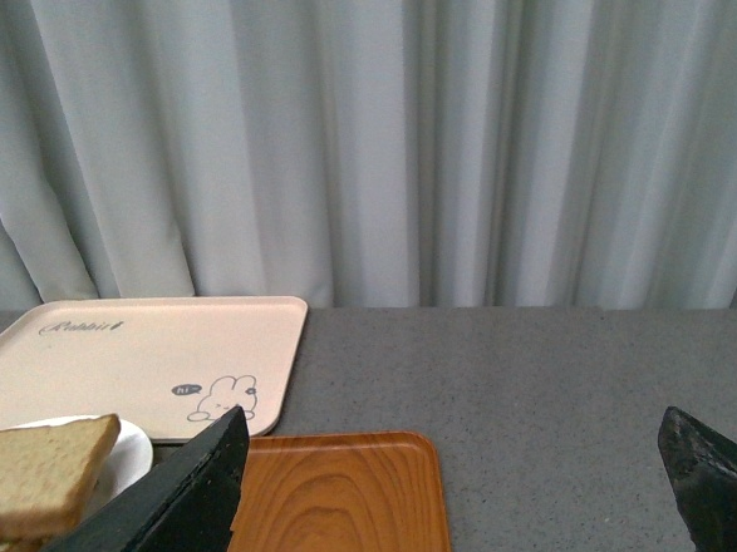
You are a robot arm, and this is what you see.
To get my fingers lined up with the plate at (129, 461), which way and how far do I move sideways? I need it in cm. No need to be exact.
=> left by 24
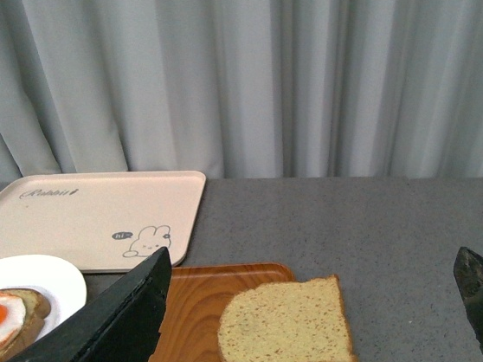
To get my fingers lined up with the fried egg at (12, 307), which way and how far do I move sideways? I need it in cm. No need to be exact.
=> left by 31
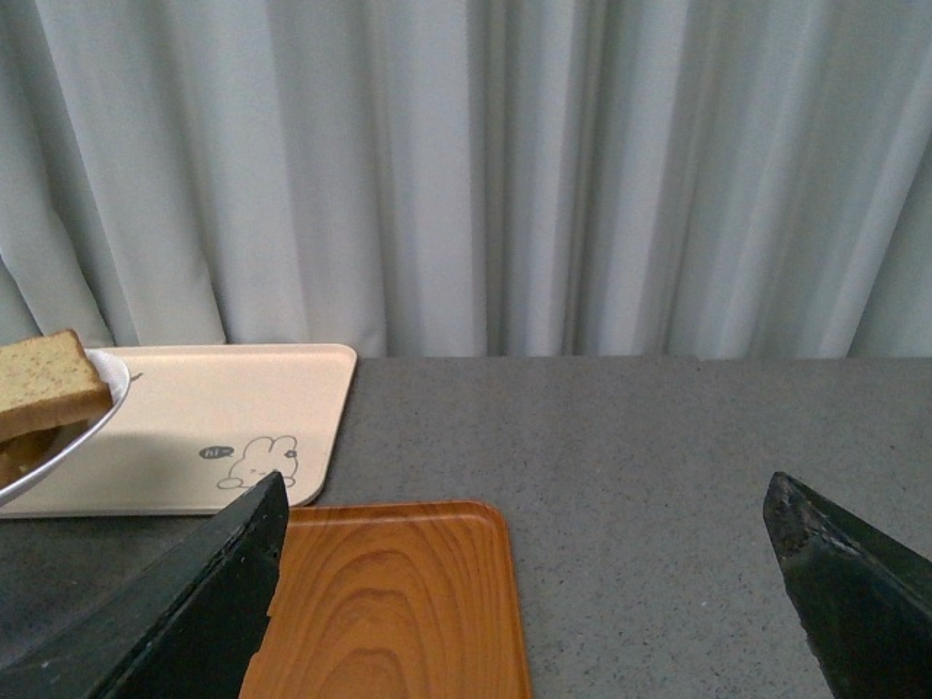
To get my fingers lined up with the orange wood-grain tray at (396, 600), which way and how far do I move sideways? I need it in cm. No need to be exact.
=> left by 6
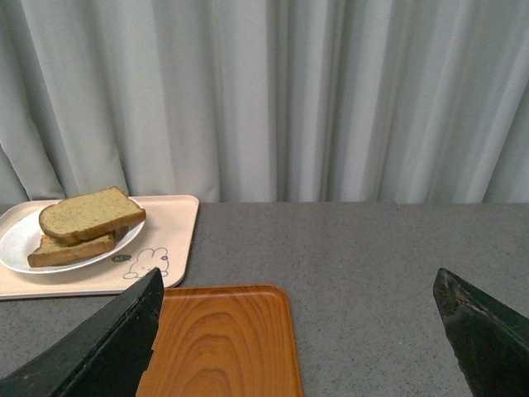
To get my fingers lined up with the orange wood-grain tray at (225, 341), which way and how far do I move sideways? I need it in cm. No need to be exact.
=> left by 6
